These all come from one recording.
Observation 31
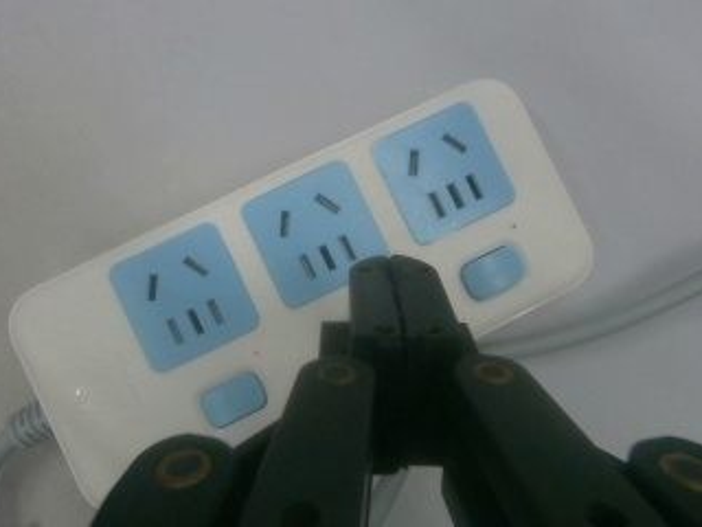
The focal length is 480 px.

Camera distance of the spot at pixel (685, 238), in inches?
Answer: Approximately 6.9 inches
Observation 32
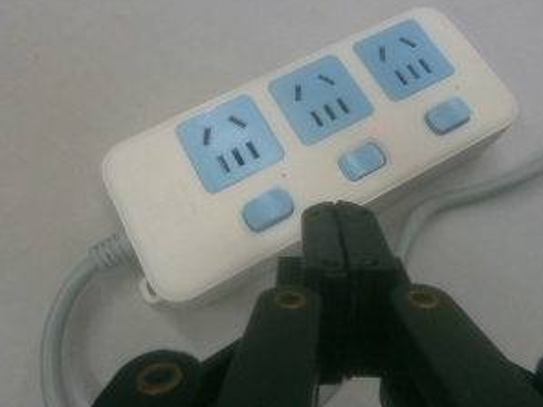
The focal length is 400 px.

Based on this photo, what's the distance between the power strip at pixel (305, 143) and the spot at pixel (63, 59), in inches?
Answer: Approximately 5.6 inches
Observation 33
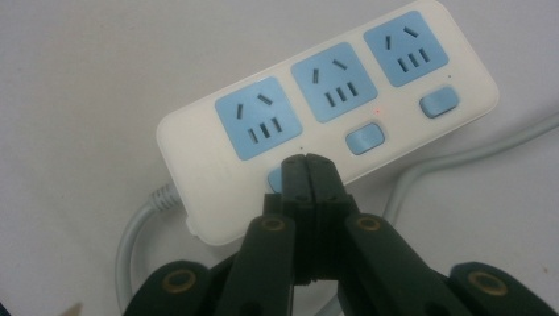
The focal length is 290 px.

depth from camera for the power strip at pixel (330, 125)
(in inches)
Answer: Approximately 5.5 inches
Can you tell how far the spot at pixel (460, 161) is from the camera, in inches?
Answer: Approximately 6.3 inches
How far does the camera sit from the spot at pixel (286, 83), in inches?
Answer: Approximately 5.7 inches
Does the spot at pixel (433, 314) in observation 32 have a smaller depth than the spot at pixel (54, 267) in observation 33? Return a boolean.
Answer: True
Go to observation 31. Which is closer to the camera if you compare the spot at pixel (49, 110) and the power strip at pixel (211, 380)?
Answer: The power strip at pixel (211, 380)
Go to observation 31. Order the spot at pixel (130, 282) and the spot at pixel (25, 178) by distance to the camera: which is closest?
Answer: The spot at pixel (130, 282)
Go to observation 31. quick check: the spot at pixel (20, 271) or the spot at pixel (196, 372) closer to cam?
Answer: The spot at pixel (196, 372)
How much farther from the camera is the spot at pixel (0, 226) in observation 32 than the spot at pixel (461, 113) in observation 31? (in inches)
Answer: 1.6 inches
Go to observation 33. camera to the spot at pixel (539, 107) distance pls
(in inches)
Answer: Approximately 6.8 inches
